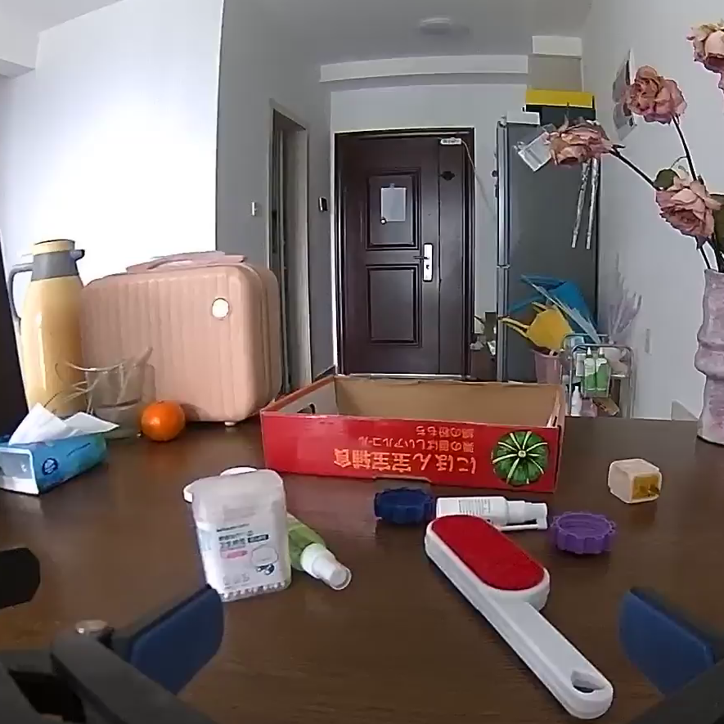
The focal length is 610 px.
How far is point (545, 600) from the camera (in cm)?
39.7
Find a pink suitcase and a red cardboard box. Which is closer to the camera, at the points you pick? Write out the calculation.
Pink suitcase: pixel (205, 312), depth ≈ 80.3 cm
Red cardboard box: pixel (464, 433), depth ≈ 60.9 cm
Compare the depths: 60.9 < 80.3
Closer to the camera: red cardboard box
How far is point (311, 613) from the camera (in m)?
0.399
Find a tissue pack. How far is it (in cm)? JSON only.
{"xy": [19, 467], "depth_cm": 58.6}
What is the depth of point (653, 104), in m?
0.594
